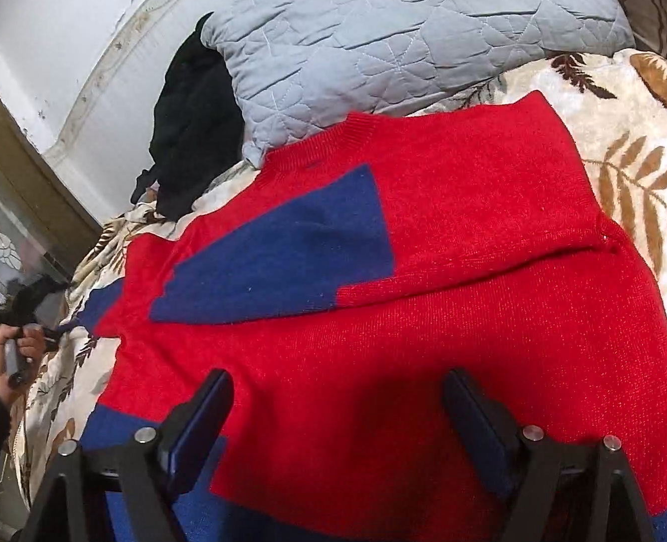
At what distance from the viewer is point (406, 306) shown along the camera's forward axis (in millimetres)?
138

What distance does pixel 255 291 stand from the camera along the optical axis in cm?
18.4

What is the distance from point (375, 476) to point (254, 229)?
0.191 metres

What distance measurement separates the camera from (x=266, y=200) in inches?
11.81

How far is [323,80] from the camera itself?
0.280 metres

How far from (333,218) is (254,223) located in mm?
80

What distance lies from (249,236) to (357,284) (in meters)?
0.115

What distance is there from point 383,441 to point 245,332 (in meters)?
0.112

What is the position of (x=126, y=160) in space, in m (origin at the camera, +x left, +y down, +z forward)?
(0.801, -0.438, 0.936)

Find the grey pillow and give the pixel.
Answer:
(405, 19)

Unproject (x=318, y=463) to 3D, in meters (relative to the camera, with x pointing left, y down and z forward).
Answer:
(0.006, 0.075, 0.103)

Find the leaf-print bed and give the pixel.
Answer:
[654,144]

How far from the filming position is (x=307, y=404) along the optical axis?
4.93 inches

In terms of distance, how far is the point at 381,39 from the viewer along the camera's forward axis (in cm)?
25.1

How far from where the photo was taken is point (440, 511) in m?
0.072

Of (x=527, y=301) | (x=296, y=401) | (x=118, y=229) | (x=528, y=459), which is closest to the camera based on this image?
(x=528, y=459)

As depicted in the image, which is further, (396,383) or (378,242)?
(378,242)

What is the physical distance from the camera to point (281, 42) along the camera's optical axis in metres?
0.299

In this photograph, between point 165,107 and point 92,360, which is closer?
point 92,360
